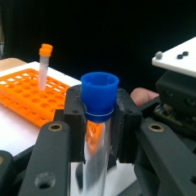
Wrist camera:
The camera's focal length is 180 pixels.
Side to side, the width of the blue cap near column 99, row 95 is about 0.7 inches.
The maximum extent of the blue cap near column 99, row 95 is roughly 1.1 inches.
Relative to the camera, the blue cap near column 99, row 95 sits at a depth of 3.4 inches.
